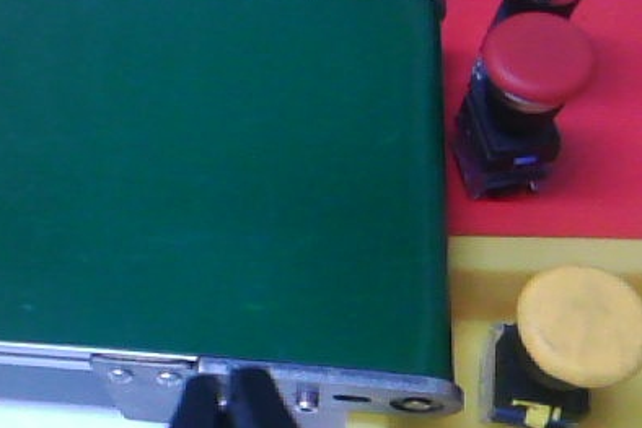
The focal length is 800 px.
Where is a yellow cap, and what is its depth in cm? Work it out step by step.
Pixel: (582, 321)
Edge pixels: (584, 267), (584, 386)
Apparent size = 386 - 267 = 119 px
Physical size ~ 3.5 cm
Distance = focal length * physical size / apparent size = 800 * 3.5 / 119 = 23.5 cm
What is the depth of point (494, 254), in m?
0.297
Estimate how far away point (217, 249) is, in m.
0.262
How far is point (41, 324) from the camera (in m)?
0.253
